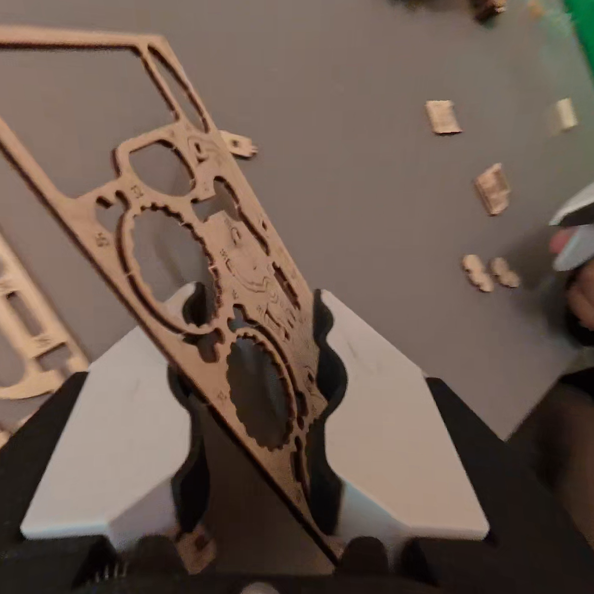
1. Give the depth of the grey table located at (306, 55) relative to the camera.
23.1cm.
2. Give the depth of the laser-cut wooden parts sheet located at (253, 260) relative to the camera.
12.6cm.
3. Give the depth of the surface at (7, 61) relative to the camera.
13.9cm.
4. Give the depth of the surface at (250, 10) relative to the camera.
21.4cm.
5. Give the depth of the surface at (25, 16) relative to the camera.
14.7cm.
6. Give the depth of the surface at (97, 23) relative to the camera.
16.3cm.
